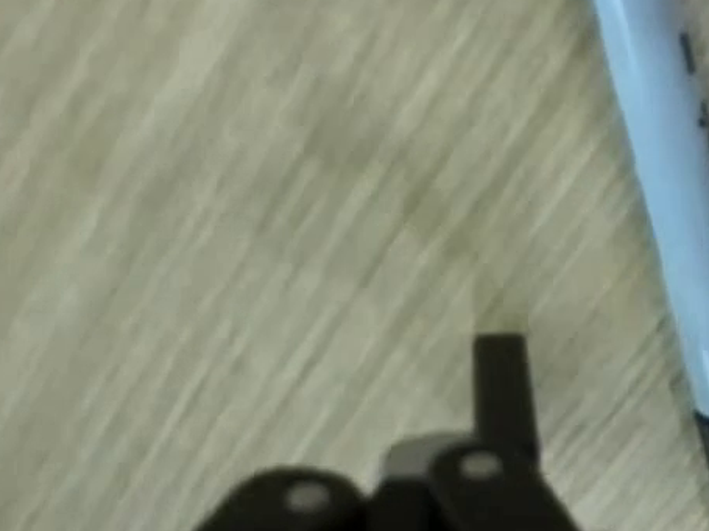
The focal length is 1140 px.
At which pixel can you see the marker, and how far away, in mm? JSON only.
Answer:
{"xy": [680, 168], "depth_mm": 146}

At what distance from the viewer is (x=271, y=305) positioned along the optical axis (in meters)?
0.165

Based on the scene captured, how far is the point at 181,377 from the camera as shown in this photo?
16.9 cm

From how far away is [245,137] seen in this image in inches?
6.25

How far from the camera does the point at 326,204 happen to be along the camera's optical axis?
16.1cm

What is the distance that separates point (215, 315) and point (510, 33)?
57 millimetres

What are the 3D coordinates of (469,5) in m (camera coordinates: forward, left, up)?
(0.152, -0.015, 0.035)

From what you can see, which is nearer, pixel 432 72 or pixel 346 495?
pixel 346 495

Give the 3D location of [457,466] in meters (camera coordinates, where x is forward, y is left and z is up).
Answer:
(0.125, -0.011, -0.022)

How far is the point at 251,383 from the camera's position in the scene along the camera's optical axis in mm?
169

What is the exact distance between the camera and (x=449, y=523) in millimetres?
115

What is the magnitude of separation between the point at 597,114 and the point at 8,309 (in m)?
0.087

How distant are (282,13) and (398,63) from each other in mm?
17

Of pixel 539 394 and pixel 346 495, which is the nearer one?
pixel 346 495

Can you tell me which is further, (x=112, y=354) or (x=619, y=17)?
(x=112, y=354)

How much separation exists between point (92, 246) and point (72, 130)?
0.017m

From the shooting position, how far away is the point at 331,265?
0.163 meters

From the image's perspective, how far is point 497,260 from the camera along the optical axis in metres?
0.161
